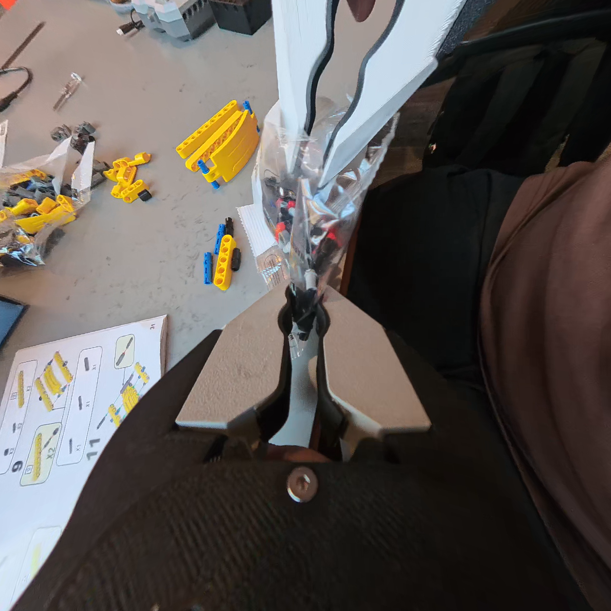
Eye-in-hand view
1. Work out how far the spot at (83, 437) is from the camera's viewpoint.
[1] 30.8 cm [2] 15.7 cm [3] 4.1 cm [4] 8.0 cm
2
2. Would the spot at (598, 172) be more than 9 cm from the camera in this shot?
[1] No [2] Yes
2
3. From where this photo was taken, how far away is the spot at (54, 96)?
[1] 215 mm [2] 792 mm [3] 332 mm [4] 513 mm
3
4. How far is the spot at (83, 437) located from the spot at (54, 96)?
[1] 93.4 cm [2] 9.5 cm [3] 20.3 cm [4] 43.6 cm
4
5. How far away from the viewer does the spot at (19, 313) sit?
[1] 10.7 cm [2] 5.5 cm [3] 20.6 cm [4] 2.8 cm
3
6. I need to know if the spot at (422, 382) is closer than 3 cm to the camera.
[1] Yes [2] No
2
